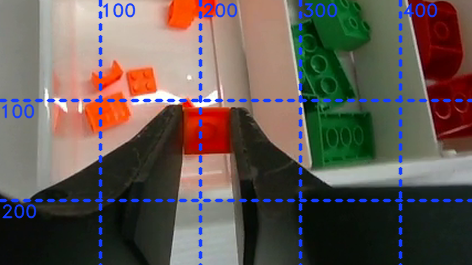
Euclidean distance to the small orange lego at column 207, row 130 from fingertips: 0.009 metres.
